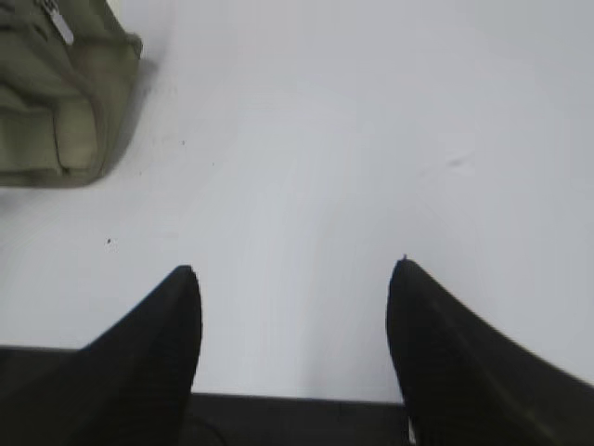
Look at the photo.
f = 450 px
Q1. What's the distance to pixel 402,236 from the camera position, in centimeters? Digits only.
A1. 33.0

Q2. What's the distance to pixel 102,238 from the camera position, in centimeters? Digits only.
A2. 34.2

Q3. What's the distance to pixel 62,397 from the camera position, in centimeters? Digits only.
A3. 6.7

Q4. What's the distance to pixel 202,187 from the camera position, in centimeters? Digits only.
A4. 35.5

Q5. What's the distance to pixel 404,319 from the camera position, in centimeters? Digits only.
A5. 10.5

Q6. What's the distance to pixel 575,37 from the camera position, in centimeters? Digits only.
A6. 39.7

